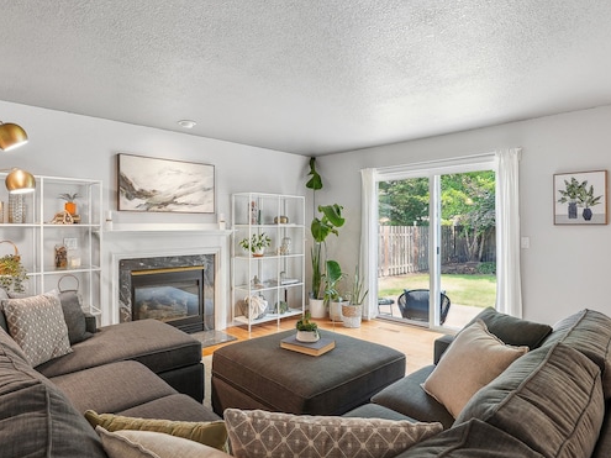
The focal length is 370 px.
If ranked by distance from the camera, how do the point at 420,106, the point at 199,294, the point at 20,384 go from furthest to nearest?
1. the point at 199,294
2. the point at 420,106
3. the point at 20,384

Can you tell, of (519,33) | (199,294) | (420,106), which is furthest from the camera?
(199,294)

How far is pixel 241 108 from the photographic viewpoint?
347cm

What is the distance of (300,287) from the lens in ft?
19.3

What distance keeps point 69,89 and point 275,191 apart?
311 cm

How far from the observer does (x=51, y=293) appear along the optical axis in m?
2.41

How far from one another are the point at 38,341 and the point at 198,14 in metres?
2.05

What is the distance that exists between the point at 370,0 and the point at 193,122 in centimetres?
252

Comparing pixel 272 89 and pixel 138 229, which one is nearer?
pixel 272 89

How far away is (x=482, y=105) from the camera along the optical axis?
3635 millimetres

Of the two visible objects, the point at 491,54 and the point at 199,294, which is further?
the point at 199,294

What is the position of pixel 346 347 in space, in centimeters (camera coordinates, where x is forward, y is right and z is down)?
(261, 27, 82)

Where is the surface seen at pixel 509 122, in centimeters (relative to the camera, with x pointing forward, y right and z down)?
(428, 218, -115)

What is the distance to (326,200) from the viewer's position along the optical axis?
606cm

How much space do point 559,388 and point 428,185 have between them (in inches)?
168

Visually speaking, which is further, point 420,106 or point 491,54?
point 420,106

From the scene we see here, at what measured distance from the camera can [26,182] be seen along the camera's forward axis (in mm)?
2366

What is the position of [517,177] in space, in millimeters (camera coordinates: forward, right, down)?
(4209, 2235, -550)

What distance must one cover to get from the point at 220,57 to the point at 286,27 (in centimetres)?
56

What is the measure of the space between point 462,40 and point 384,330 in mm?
3593

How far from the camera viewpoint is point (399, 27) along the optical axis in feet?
7.08

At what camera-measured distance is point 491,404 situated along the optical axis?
35.3 inches

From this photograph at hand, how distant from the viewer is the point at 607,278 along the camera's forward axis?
12.3ft
